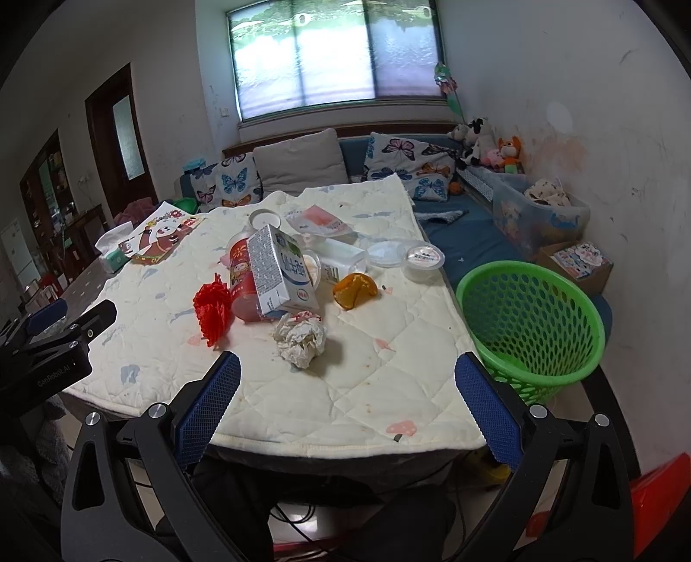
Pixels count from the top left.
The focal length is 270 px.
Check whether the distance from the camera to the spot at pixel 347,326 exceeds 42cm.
no

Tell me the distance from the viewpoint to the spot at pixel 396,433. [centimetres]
19.9cm

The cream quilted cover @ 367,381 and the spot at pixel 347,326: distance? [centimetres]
8.3cm

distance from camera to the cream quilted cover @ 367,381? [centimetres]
25.1cm

